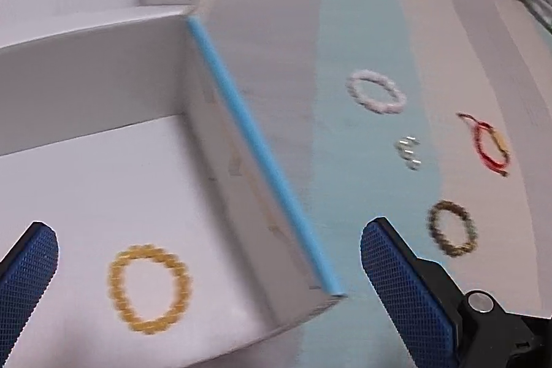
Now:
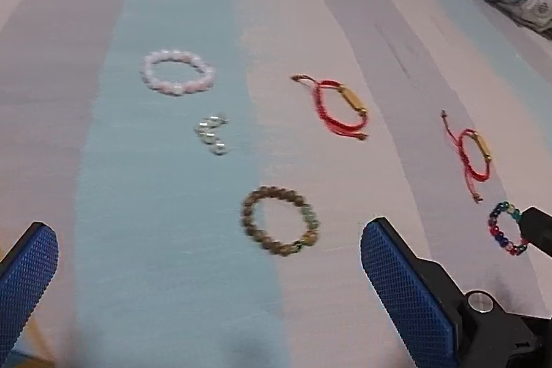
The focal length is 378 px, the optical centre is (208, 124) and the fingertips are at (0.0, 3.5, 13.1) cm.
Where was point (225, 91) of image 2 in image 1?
[412, 116]
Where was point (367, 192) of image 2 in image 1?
[505, 218]
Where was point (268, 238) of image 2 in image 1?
[445, 241]
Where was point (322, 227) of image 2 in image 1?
[478, 239]
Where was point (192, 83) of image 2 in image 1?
[391, 104]
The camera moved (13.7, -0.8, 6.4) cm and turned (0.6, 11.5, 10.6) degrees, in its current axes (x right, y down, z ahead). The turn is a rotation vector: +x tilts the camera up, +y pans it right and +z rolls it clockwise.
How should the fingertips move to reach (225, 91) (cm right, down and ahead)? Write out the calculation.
Match in image 1: (412, 116)
Lens distortion: too large to triangulate
Depth ≈ 37.9 cm
Right of the camera = (x - centre x) · depth / focal length = (225 - 208) · 37.9 / 378 = 1.7 cm
Down from the camera = (y - centre y) · depth / focal length = (91 - 124) · 37.9 / 378 = -3.3 cm
Offset = (right, down, depth) - fingertips = (1.7, -3.3, 37.9) - (0.0, 3.5, 13.1) = (1.7, -6.8, 24.8) cm
Between the fingers? no
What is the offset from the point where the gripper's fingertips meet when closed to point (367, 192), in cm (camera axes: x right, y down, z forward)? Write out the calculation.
Match in image 1: (505, 218)
Lens distortion: too large to triangulate
Depth ≈ 31.6 cm
Right of the camera ≈ 14.3 cm
Down from the camera ≈ 6.2 cm
Offset = (right, down, depth) - fingertips = (14.3, 6.2, 31.6) - (0.0, 3.5, 13.1) = (14.3, 2.7, 18.5) cm
Between the fingers? no
